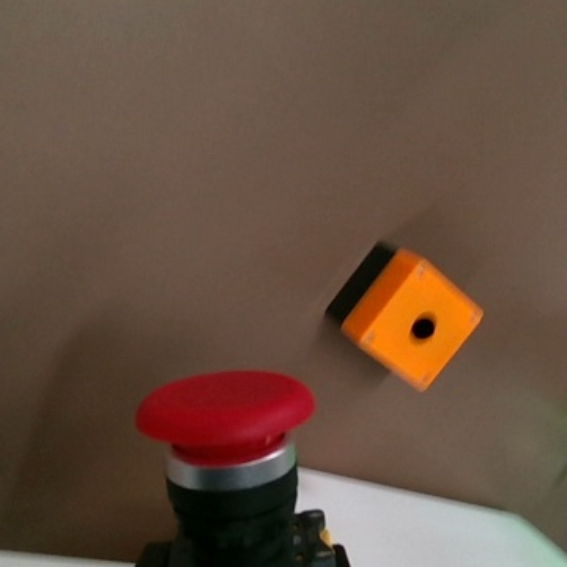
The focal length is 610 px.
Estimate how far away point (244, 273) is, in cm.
44.5
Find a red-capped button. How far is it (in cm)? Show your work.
Location: (230, 416)
Edge pixels: (137, 424), (310, 412)
Apparent size = sqrt((310 - 137)^2 + (424 - 412)^2) = 173 px
Real size: about 3.7 cm
Distance from the camera = focal length * real size / apparent size = 610 * 3.7 / 173 = 13.0 cm
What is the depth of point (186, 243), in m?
0.422
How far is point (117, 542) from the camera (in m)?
0.504
